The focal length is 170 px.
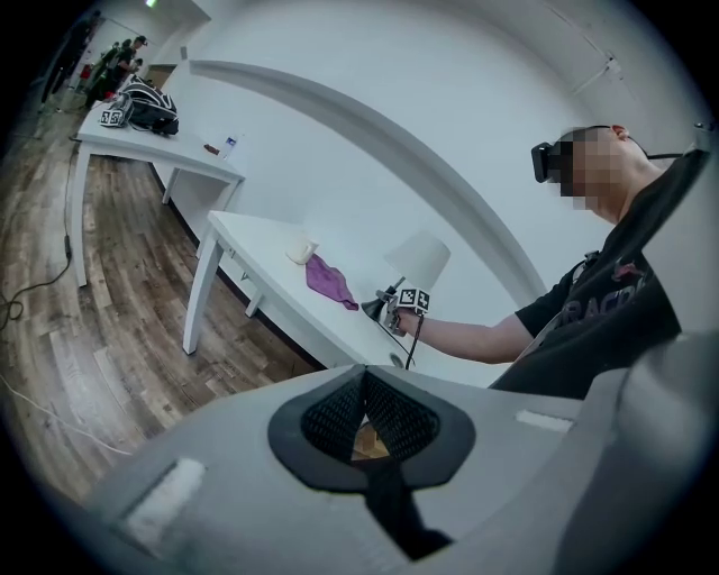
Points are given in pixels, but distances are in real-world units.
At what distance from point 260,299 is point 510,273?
5.200 feet

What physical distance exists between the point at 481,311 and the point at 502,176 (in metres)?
0.752

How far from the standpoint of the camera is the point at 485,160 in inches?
23.55

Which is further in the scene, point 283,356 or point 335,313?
point 283,356

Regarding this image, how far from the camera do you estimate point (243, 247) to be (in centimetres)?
37.9

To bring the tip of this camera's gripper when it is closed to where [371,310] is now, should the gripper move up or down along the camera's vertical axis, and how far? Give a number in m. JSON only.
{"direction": "down", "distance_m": 0.049}

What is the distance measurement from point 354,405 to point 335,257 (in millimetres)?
891

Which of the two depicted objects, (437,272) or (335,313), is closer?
(335,313)

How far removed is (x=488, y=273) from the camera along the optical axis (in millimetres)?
848

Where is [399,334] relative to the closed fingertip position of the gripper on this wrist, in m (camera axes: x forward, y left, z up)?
(0.443, -0.119, -0.120)

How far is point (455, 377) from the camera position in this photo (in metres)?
1.021

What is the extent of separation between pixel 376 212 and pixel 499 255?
744mm

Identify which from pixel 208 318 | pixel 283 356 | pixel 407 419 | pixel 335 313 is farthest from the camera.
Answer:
pixel 283 356

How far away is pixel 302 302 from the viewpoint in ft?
1.305

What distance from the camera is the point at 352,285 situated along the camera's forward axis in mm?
755

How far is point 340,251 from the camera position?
3.059ft

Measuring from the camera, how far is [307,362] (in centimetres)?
112.9

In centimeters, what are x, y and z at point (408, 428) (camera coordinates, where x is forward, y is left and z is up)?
(6.5, -2.2, -7.0)

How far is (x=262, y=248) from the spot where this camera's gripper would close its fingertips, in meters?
0.466

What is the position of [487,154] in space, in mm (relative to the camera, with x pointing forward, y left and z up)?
(590, -605, 622)

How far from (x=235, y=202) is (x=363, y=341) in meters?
1.220

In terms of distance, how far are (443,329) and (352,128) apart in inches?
43.60

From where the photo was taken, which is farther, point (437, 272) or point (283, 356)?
point (283, 356)

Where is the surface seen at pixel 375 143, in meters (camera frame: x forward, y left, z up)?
(0.784, -0.078, 0.774)

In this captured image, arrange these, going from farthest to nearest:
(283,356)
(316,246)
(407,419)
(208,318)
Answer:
(283,356) > (208,318) > (316,246) > (407,419)

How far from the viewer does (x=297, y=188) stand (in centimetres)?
88.3

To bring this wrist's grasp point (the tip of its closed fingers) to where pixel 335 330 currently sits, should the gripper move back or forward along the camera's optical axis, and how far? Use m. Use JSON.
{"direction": "forward", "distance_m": 0.294}
